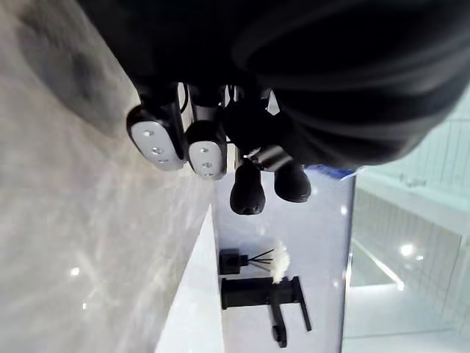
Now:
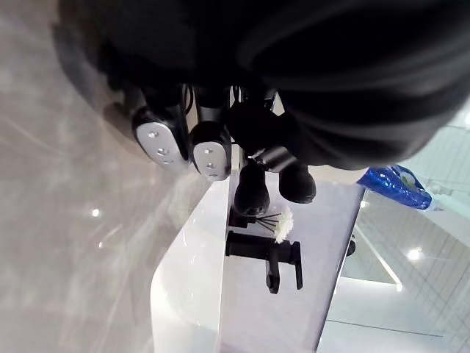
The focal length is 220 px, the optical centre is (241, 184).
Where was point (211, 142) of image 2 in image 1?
moved
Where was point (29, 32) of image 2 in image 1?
out of view
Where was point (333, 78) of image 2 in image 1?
on the gripper
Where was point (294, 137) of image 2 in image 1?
on the gripper
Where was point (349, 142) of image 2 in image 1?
on the gripper
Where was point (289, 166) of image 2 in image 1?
on the gripper
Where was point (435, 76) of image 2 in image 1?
on the gripper
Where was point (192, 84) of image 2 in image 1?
on the gripper
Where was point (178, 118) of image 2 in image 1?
on the gripper
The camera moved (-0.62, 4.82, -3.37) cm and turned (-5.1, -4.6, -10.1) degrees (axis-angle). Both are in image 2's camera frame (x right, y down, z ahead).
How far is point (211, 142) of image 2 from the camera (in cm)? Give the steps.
Match in image 1: it moved, so can't triangulate
Depth by eye ≈ 9.1 cm
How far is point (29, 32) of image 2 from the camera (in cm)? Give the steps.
Match in image 1: out of view, so can't triangulate
Depth by eye ≈ 6.1 cm
